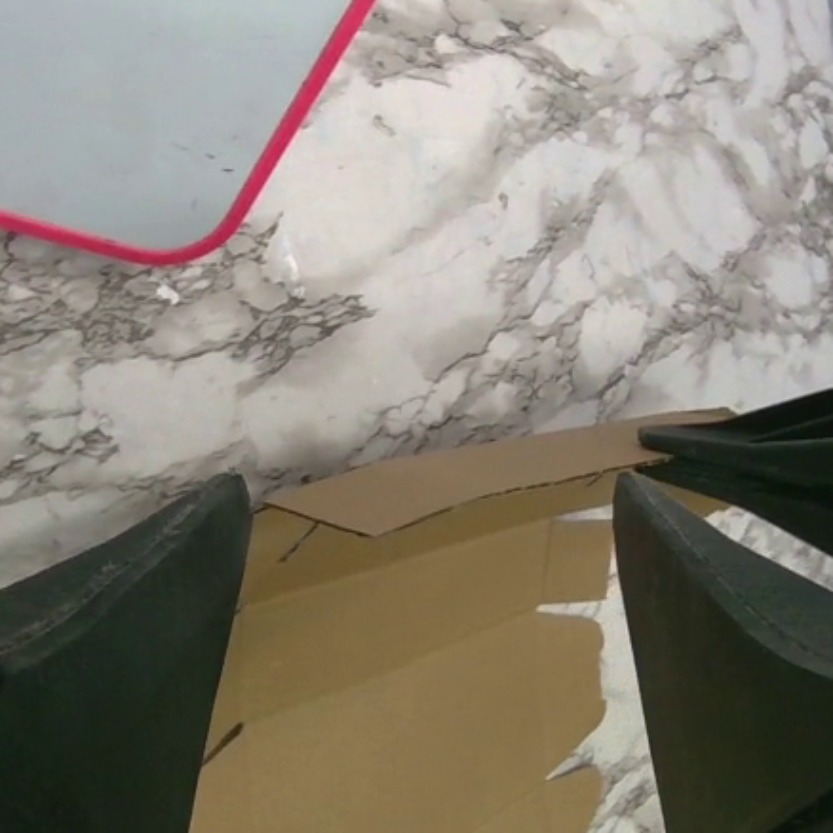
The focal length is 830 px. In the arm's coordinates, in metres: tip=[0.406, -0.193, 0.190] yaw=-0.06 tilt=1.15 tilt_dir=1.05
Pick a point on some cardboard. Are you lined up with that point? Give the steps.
Cardboard: at (407, 708)
Where the gripper would land if it went straight down: (76, 476)
Offset right in the image ≈ 0.147 m
Offset up in the image ≈ -0.105 m
Image right, in the arm's axes = (cos(yaw), sin(yaw)) = (cos(-0.06), sin(-0.06)) = (0.998, -0.060)
Image up, in the arm's axes = (-sin(yaw), cos(yaw)) = (0.060, 0.998)
Move = offset right × image right + offset up × image up = 0.147 × (0.998, -0.060) + (-0.105) × (0.060, 0.998) = (0.140, -0.114) m
New position = tip + move = (0.406, -0.193) + (0.140, -0.114) = (0.546, -0.307) m
Length of the move = √(0.140² + (-0.114)²) = 0.181 m
Lined up (within 0.02 m)? 0.181 ≥ 0.02, so no
